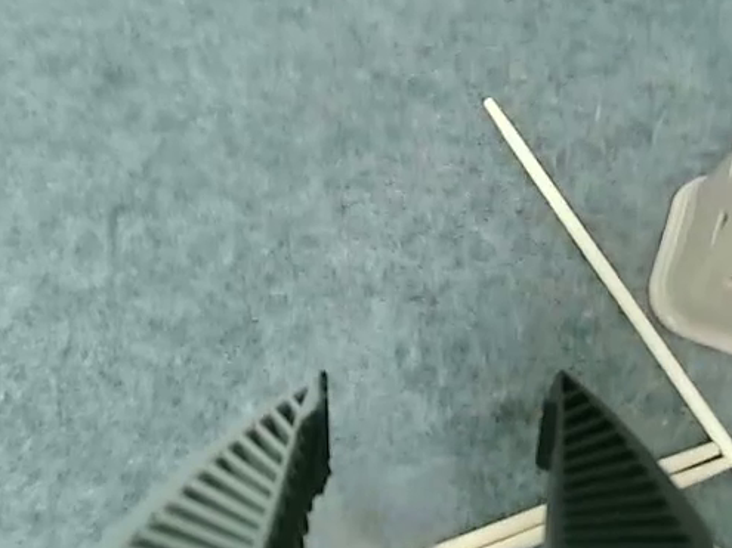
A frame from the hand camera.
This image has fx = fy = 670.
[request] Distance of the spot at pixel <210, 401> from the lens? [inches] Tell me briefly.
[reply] Looks like 8.8 in.
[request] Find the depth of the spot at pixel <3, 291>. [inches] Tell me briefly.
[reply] 9.1 in, roughly.
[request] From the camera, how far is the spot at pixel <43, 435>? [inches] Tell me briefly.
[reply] Roughly 8.8 in.
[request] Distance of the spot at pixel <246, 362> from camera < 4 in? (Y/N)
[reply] N
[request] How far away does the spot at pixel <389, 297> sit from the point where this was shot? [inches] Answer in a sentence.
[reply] The depth is 9.1 in.
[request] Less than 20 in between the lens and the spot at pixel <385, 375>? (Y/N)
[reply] Y
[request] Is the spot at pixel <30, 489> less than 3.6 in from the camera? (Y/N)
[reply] N
